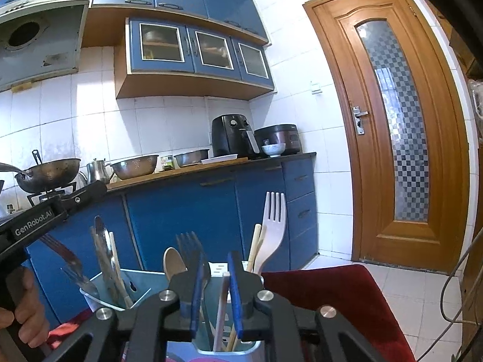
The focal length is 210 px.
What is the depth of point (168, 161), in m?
1.20
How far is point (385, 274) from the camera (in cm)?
93.9
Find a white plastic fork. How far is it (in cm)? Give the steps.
Position in the image: (274, 221)
Opposite edges: (267, 260), (279, 192)
Span in pixels = √((279 - 267)² + (260 - 192)²) = 69 px
True span ≈ 5.6 cm
Depth = focal length · true span / span in pixels = 210 · 5.6 / 69 = 17.0 cm
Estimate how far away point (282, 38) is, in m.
1.18
